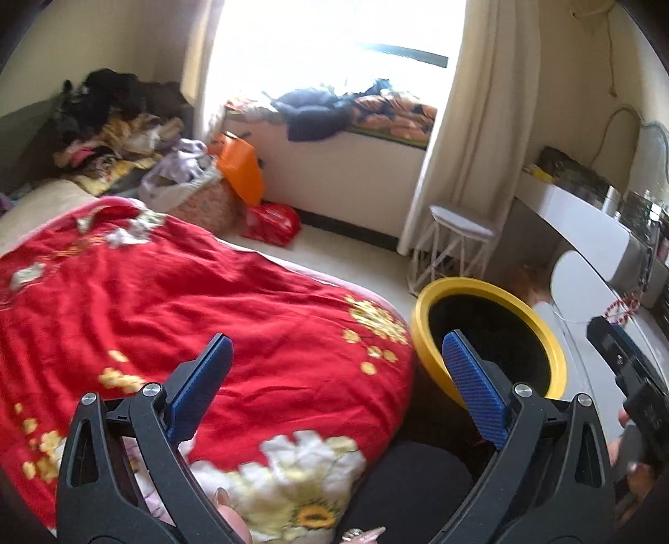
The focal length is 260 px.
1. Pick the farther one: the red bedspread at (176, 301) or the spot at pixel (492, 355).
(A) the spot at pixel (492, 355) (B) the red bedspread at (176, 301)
(A)
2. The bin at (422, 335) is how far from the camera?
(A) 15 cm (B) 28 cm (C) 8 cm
(B)
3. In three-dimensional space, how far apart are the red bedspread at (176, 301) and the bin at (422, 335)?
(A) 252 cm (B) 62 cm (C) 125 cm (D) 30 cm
(D)
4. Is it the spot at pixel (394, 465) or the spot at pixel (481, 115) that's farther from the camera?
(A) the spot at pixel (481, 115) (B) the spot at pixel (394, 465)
(A)
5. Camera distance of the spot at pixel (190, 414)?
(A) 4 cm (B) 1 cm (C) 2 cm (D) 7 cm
(D)
